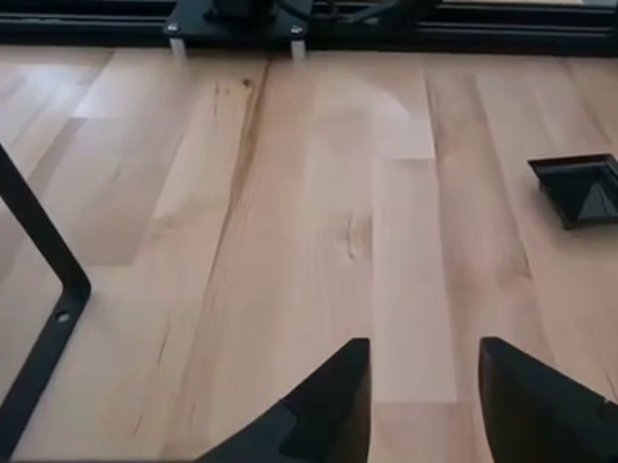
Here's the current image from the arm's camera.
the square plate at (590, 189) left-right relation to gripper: Right
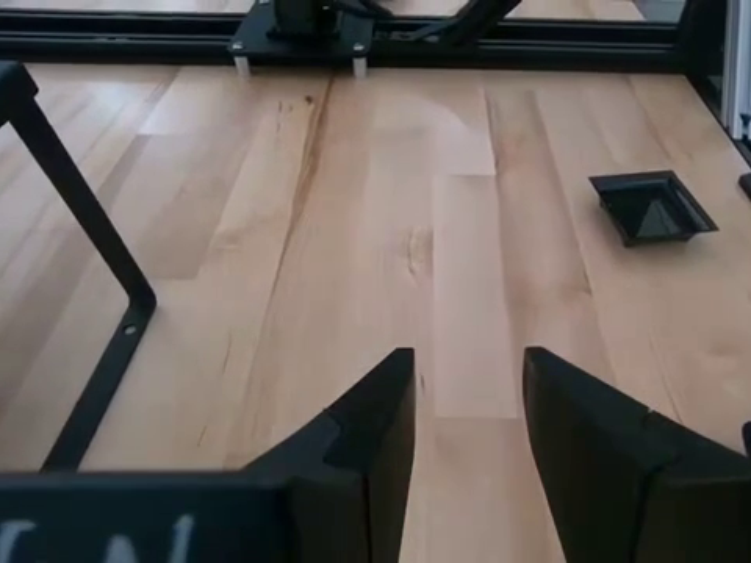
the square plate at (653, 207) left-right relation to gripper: Right
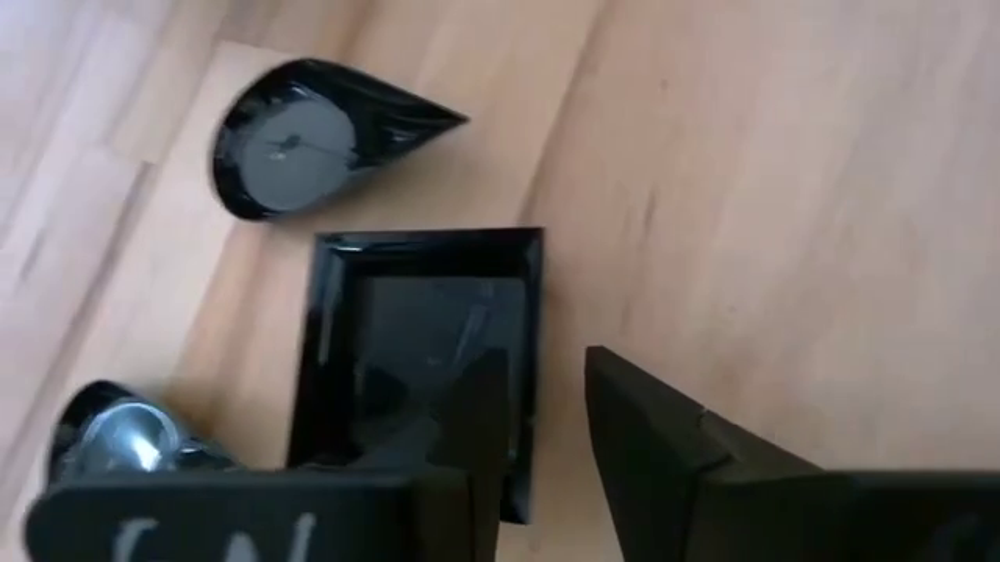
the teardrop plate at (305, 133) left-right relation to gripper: Left
